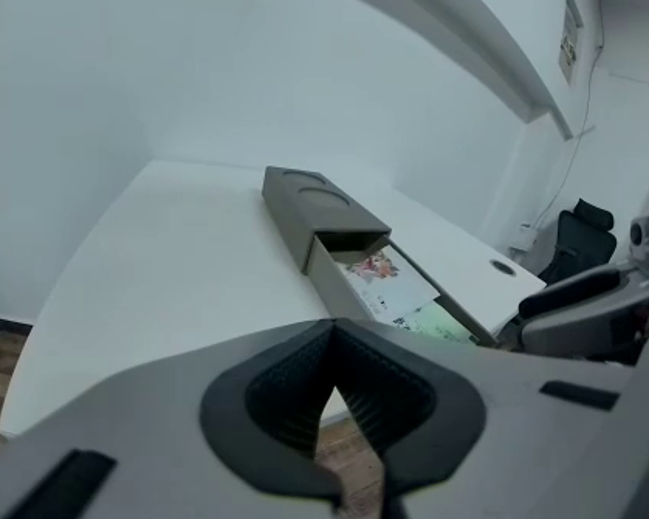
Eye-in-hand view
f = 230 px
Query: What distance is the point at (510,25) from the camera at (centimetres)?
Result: 43.1 cm.
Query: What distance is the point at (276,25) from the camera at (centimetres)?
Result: 39.1 cm.
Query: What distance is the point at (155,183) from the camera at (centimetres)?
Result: 38.3 cm.
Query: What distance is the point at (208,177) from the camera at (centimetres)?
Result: 47.5 cm.
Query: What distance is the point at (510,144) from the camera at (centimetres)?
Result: 104.6 cm.
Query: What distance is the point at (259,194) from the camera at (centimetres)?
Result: 46.8 cm.
